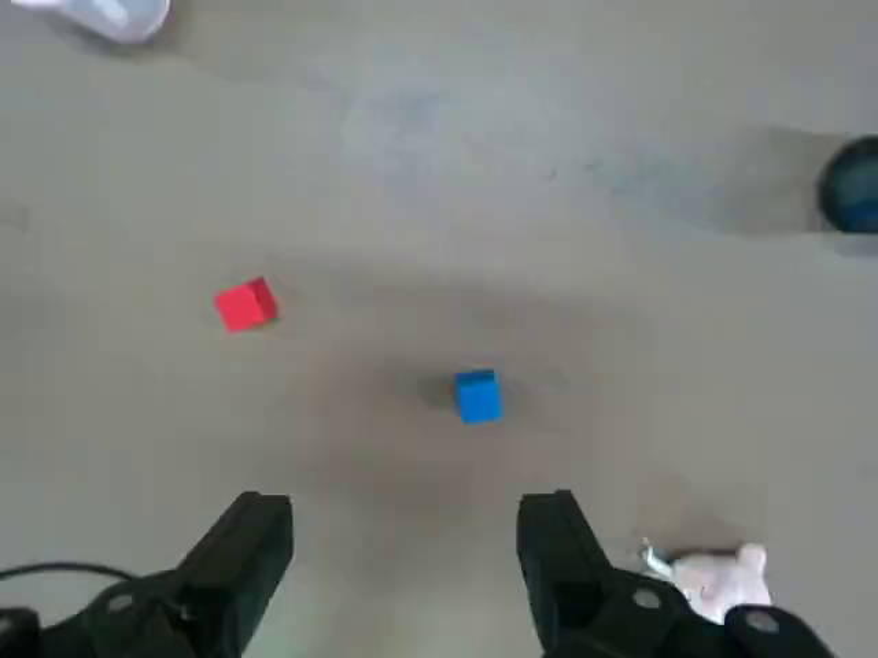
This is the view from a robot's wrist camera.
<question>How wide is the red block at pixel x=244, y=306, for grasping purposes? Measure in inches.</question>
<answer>The red block at pixel x=244, y=306: about 1.9 in.</answer>
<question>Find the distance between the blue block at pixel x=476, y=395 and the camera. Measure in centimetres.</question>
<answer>Somewhere near 46.4 cm.</answer>
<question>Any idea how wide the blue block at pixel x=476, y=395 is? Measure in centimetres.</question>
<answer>My estimate is 4.2 cm.</answer>
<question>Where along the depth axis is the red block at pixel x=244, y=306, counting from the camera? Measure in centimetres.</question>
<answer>Depth: 44.6 cm.</answer>
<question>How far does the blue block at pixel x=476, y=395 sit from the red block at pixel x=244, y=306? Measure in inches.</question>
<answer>Somewhere around 8.3 in.</answer>
